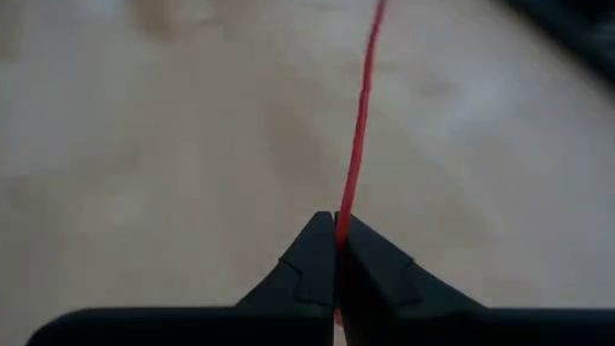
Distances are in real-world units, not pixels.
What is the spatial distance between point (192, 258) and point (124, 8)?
28.1 cm

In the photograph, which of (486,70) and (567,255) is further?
(486,70)

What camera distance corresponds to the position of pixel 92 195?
0.242m

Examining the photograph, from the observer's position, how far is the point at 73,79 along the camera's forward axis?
304mm

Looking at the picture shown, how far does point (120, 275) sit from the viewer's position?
21.3 cm

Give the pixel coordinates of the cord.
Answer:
(346, 198)

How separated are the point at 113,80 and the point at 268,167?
0.155 m

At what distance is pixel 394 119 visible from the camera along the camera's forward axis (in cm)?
30.0

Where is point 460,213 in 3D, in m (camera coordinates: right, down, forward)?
(0.100, 0.026, 0.253)

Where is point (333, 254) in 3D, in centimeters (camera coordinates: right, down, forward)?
(0.5, 1.7, 7.9)

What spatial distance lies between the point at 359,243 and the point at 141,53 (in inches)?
12.42

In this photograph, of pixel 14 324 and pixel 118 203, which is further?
pixel 118 203

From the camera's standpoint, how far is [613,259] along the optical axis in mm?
240

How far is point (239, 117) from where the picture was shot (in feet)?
0.954

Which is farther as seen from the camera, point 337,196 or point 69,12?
point 69,12

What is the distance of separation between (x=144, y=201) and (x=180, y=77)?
0.396 feet

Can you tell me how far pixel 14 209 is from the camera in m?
0.232

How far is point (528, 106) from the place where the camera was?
32.0 cm
